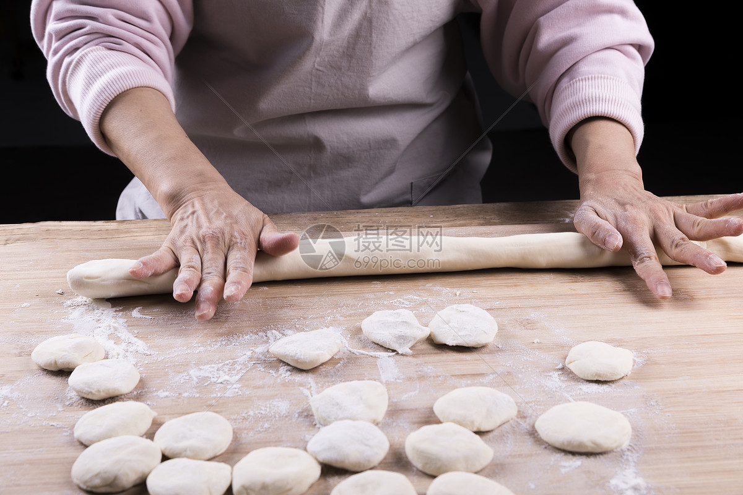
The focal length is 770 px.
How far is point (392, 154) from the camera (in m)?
0.968
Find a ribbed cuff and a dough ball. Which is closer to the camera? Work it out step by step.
Ribbed cuff: pixel (108, 85), depth ~ 79.6 cm
Dough ball: pixel (583, 427), depth ~ 57.6 cm
Depths: 57.6 < 79.6
Closer: dough ball
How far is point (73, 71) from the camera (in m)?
0.818
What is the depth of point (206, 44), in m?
0.913
